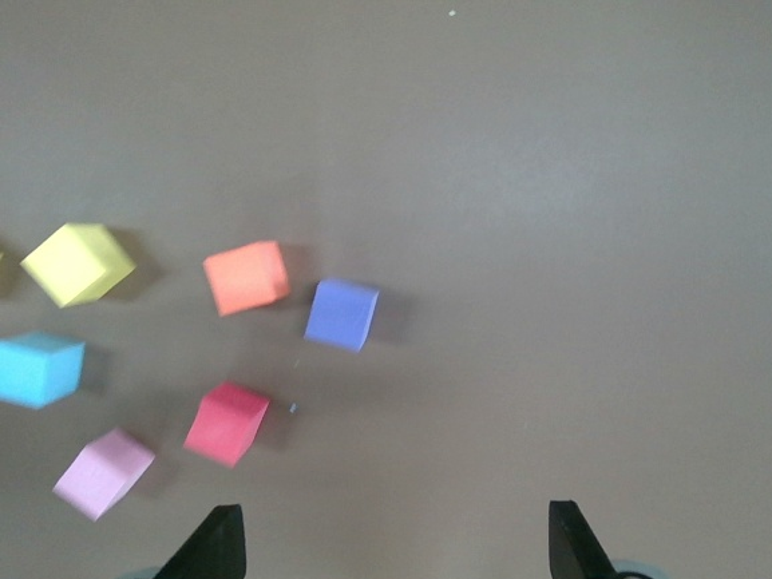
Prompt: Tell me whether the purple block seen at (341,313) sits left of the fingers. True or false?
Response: True

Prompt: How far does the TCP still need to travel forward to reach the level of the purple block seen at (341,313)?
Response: 15.3 in

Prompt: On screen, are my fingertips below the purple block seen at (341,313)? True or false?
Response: True

